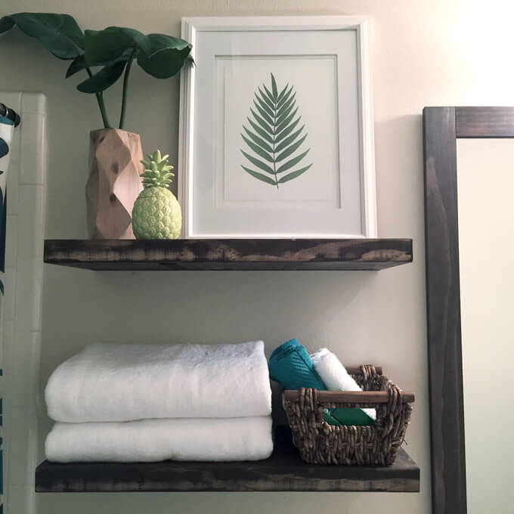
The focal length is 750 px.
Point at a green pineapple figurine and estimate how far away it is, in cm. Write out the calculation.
Location: (156, 202)
Endpoints: (156, 238), (157, 150)
Size in pixels = √((157 - 156)² + (238 - 150)²) = 88 px
Real size ≈ 14.7 cm
Distance = focal length × real size / size in pixels = 750 × 14.7 / 88 = 125.3 cm
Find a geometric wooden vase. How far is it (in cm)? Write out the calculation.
Location: (113, 182)
Endpoints: (109, 238), (116, 128)
Size in pixels = √((116 - 109)² + (238 - 128)²) = 110 px
Real size ≈ 19.3 cm
Distance = focal length × real size / size in pixels = 750 × 19.3 / 110 = 131.6 cm
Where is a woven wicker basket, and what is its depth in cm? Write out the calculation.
Location: (350, 436)
Endpoints: (291, 430), (410, 412)
Size in pixels = √((410 - 291)² + (430 - 412)²) = 120 px
Real size ≈ 18.9 cm
Distance = focal length × real size / size in pixels = 750 × 18.9 / 120 = 118.1 cm
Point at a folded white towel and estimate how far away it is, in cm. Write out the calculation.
Location: (162, 441)
Endpoints: (44, 443), (269, 438)
Size in pixels = √((269 - 44)² + (443 - 438)²) = 225 px
Real size ≈ 35.5 cm
Distance = focal length × real size / size in pixels = 750 × 35.5 / 225 = 118.3 cm
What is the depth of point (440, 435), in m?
1.39
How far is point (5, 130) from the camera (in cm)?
139.8
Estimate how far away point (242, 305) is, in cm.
142.6
